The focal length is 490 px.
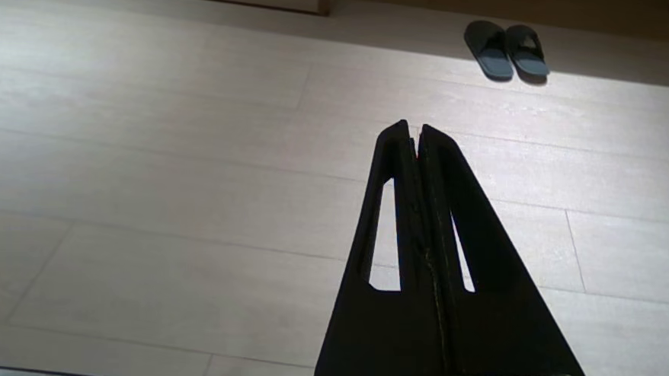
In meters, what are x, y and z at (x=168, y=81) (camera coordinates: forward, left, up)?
(1.190, 0.394, 0.257)

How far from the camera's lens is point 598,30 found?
1464 mm

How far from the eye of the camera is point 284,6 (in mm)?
1433

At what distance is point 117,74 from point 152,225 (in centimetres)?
48.8

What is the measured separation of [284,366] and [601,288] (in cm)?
56.6

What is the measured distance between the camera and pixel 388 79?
4.068 ft

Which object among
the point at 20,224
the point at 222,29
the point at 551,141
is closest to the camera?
the point at 20,224

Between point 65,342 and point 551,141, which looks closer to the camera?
point 65,342

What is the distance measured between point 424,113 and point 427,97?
0.225 ft

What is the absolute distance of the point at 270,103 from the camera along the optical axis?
1.15 metres

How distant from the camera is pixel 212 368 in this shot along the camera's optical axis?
739 mm

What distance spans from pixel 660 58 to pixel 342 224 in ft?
3.82

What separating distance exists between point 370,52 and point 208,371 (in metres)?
0.90

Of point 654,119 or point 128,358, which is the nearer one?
point 128,358

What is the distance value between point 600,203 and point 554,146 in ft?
0.59

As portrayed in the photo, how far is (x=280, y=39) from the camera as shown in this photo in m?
1.34

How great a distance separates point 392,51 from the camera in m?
1.33

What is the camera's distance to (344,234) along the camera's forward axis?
0.89 m

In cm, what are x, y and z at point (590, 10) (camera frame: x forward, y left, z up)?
(154.6, -86.4, 60.3)

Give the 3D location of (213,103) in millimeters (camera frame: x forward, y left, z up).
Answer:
(1142, 276, 198)

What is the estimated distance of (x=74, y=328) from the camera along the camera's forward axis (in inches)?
30.44

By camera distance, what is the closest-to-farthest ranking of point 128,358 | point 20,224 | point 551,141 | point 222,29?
point 128,358, point 20,224, point 551,141, point 222,29
